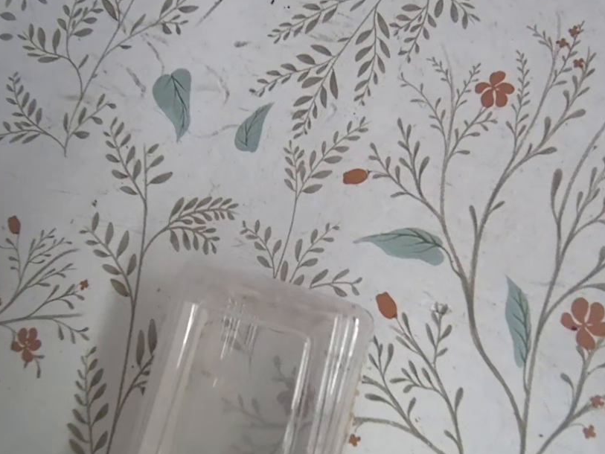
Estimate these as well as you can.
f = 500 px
Prompt: Please report the distance between the lens and pixel (262,441). Answer in m. A rough figure will do.
Response: 0.12

Prompt: Which sits closer to the camera, pixel (298,88) or pixel (518,234), in this frame?
Response: pixel (518,234)

Prompt: How much distance separates the camera from pixel (446,11) (m)? A rough figure will do.
Response: 0.22

Prompt: At what distance from the camera does pixel (67,60) appear (m)? A rough figure will do.
Response: 0.24

Prompt: Less than 0.074 m from the camera: is that where pixel (534,376) is?
Response: no

Prompt: Is the separation between pixel (178,231) and the camera under 0.14 m?
Response: no

Prompt: What's the length of the vector from pixel (446,11) to pixel (262,441) (m)? A rough figure will do.
Response: 0.18

